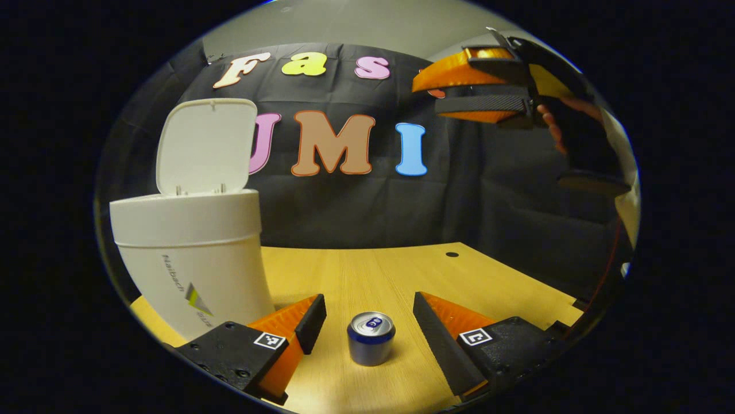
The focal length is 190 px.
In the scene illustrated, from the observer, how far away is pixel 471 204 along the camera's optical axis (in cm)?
76.4

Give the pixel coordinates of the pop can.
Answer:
(371, 338)

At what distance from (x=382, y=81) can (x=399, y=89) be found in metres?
0.092

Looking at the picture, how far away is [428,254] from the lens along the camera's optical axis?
0.639 metres

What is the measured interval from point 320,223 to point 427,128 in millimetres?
688

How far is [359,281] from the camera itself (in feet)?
1.477

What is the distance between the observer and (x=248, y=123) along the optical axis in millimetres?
231

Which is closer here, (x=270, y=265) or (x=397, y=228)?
(x=270, y=265)

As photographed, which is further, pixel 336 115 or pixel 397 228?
pixel 397 228

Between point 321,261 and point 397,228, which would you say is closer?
point 321,261

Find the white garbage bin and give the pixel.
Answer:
[189, 253]

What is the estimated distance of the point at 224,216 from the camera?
12.2cm

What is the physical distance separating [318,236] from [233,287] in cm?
61.1

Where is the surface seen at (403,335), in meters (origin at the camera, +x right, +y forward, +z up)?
(0.064, 0.242, -0.254)

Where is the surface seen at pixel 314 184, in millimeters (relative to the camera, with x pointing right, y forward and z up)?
(-207, 690, 105)

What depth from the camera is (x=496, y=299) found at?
30.3 centimetres

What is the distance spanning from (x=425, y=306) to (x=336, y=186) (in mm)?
647

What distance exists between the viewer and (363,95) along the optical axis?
25.59 inches

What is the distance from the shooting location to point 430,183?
2.584 ft
